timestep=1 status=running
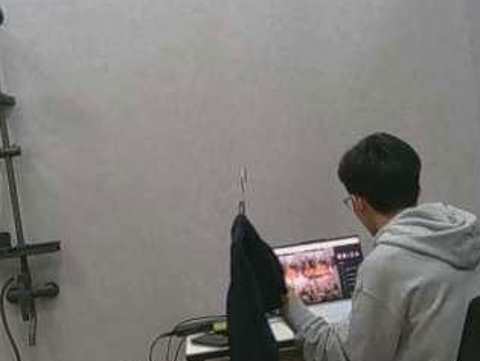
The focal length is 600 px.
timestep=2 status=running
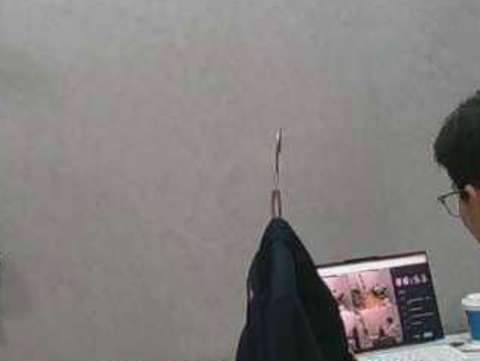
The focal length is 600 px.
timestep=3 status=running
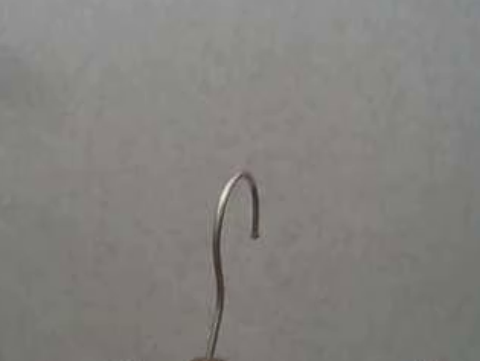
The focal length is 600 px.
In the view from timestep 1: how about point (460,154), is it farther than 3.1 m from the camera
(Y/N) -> N
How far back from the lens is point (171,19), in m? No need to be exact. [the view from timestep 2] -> 1.7 m
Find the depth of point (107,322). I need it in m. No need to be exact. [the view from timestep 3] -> 1.2 m
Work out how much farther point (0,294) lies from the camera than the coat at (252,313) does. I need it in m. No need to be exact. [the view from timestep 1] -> 1.0 m
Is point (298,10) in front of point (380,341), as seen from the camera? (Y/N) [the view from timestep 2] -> N
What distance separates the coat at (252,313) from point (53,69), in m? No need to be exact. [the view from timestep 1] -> 1.5 m
